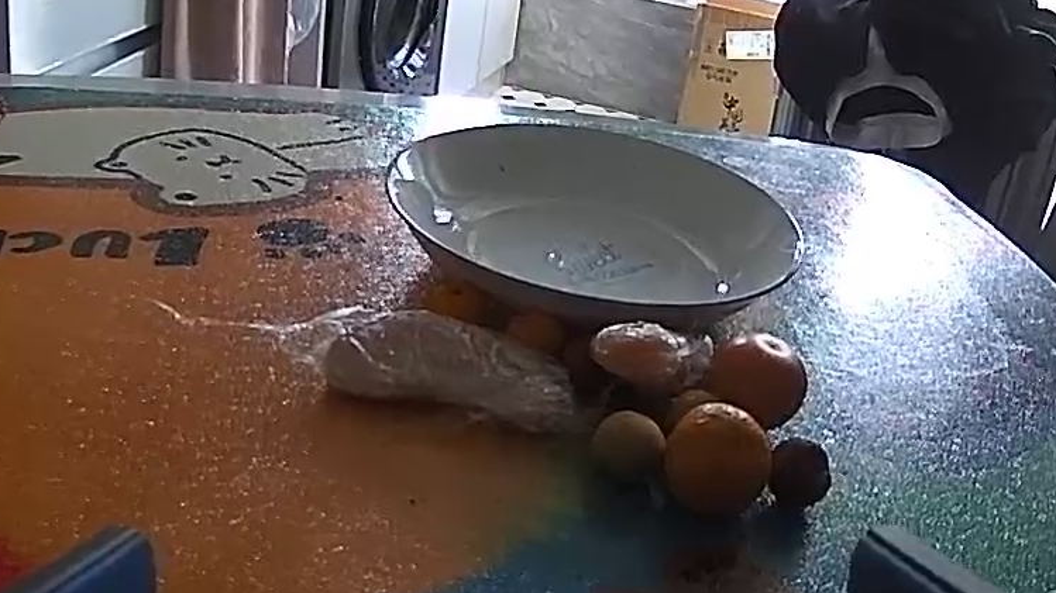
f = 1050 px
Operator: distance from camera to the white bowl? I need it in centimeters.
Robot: approx. 55.8 centimeters
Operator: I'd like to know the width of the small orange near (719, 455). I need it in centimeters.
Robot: approx. 3.8 centimeters
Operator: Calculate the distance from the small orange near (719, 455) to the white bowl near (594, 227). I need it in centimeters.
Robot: approx. 22.4 centimeters
